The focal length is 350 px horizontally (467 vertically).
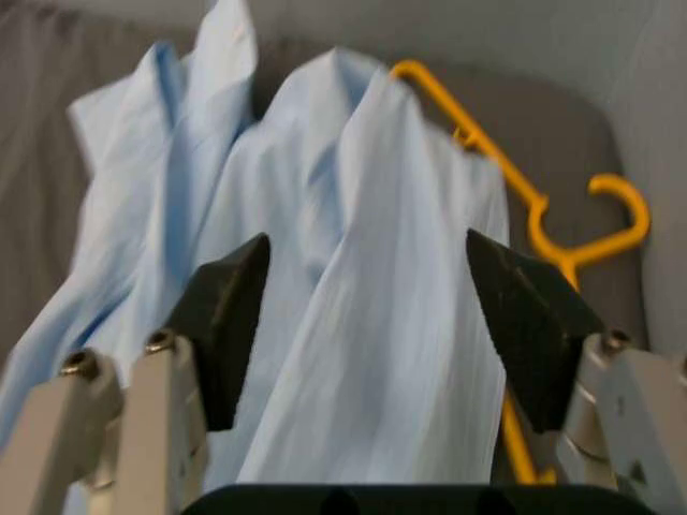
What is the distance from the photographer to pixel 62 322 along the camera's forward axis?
0.949 ft

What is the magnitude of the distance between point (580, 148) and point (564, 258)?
0.125 m

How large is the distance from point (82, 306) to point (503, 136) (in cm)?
44.2

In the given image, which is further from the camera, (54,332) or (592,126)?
(592,126)

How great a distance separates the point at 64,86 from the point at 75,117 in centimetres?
7.4

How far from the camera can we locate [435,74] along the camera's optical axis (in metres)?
0.436

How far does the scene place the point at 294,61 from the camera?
1.586 feet

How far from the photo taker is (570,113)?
40.4 cm

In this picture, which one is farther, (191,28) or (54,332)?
(191,28)

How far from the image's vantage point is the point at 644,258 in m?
0.321

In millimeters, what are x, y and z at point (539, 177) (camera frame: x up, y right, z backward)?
(67, 214, -372)

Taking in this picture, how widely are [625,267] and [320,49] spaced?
416mm

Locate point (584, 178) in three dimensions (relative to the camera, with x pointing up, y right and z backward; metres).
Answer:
(0.065, 0.261, -0.370)

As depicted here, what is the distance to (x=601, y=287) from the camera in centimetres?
32.1

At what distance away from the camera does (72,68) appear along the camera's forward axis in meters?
0.489

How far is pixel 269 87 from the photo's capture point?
452mm
